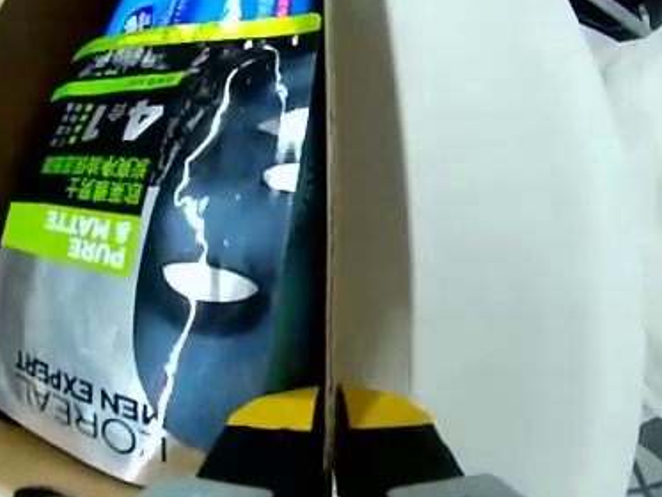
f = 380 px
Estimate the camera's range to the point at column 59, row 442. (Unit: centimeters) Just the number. 9.3
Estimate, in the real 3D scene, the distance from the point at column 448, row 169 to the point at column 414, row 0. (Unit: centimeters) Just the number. 11.5
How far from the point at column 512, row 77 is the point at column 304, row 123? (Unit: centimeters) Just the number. 14.7
